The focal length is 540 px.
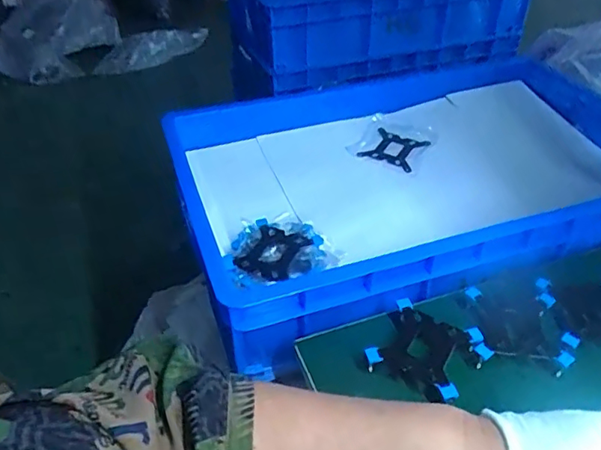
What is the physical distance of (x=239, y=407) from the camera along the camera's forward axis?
1.235 ft

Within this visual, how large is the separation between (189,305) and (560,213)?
0.62 m

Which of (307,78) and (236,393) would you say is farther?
(307,78)

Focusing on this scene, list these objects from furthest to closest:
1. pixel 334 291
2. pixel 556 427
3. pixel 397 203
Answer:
pixel 397 203 > pixel 334 291 > pixel 556 427

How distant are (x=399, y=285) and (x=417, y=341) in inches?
3.05

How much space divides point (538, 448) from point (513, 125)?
66.1 centimetres

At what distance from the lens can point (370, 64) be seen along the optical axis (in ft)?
4.10

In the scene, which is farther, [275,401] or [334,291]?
[334,291]

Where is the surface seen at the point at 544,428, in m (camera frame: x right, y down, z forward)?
(0.160, 0.134, 0.358)

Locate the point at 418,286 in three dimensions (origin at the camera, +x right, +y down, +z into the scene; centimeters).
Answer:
(13.3, 6.9, 61.0)

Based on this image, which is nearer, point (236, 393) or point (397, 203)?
point (236, 393)

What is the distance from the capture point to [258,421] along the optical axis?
0.37m

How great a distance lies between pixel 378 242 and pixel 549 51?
61.1 cm

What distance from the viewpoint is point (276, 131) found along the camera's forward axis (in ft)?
2.81

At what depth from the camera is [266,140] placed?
84.7 cm

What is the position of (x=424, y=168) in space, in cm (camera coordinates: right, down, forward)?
(18.6, -8.5, 80.8)

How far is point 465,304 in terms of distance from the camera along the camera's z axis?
590mm

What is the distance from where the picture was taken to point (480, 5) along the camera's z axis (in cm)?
125.7

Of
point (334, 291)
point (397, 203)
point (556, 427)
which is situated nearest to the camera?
point (556, 427)

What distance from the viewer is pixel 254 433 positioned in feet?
1.20

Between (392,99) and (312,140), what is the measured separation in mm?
177

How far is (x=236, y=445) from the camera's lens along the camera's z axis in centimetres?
36.0

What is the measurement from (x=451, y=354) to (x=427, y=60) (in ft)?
3.06
